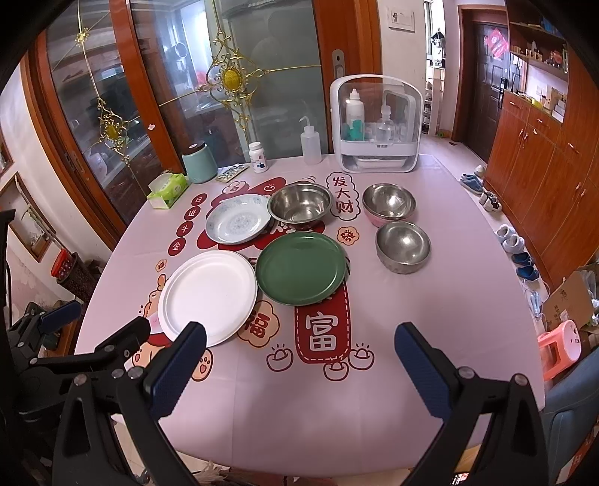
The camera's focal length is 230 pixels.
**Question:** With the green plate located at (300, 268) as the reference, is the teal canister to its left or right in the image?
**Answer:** Left.

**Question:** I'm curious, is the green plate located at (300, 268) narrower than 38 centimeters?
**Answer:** Yes.

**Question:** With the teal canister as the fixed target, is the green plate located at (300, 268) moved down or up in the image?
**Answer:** Up.

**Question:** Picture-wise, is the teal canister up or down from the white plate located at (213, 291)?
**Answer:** Up.

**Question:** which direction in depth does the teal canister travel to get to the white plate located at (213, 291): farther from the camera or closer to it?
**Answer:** Closer.

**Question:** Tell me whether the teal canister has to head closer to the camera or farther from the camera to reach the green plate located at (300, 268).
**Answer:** Closer.

